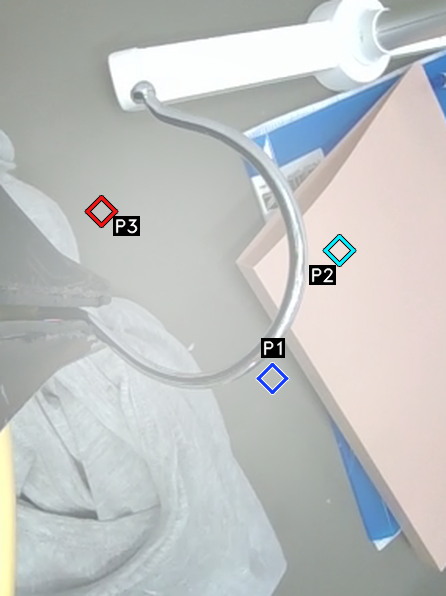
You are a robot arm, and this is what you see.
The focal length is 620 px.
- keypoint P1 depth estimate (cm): 41.6
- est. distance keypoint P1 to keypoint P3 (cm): 16.3
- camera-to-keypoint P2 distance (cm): 39.2
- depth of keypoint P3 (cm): 34.0
